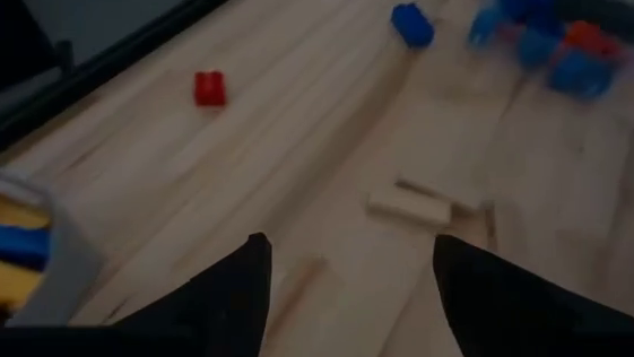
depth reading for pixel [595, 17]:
51.1 cm
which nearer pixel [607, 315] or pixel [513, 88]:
pixel [607, 315]
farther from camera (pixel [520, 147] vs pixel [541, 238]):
pixel [520, 147]
